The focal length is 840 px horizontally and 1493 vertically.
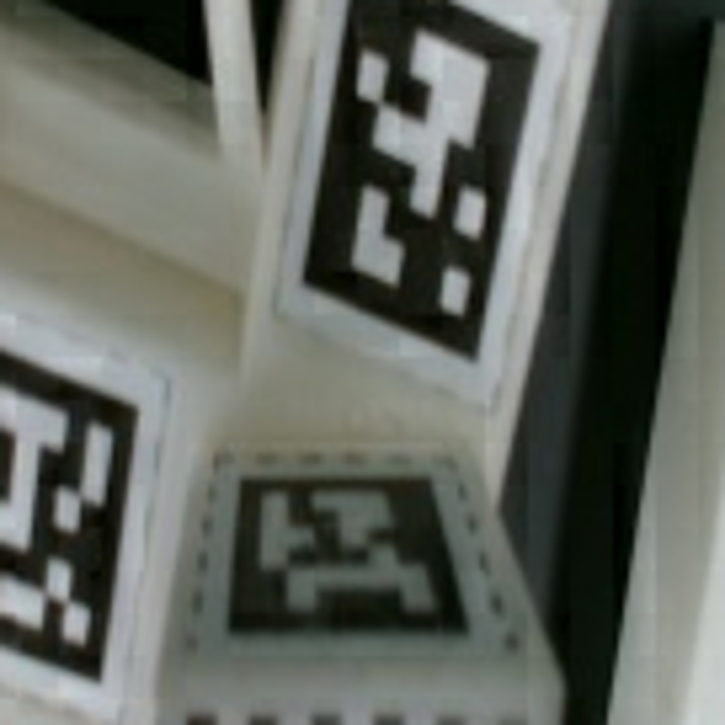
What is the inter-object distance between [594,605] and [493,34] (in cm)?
14.4

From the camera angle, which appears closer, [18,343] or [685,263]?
[18,343]

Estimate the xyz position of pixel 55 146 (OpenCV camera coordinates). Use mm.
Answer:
(-34, -14, 91)

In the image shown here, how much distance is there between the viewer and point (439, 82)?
8.7cm

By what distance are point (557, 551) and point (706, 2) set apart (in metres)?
0.077

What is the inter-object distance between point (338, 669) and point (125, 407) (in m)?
0.037

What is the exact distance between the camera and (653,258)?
0.200 m

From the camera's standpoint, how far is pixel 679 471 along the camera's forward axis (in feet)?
0.631

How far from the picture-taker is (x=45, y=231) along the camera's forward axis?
9.0cm

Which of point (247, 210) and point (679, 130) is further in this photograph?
point (679, 130)

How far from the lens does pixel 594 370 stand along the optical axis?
203 millimetres

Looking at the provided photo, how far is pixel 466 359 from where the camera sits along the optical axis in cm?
9.3

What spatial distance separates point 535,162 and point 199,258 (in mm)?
37

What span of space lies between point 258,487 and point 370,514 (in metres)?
0.011

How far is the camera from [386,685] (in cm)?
6.2

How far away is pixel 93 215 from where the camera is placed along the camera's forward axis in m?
0.093

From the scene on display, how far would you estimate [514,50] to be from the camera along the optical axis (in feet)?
0.288

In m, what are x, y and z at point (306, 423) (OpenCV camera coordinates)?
(-0.006, 0.004, 0.092)

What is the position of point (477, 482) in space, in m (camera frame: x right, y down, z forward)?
(0.012, 0.007, 0.089)
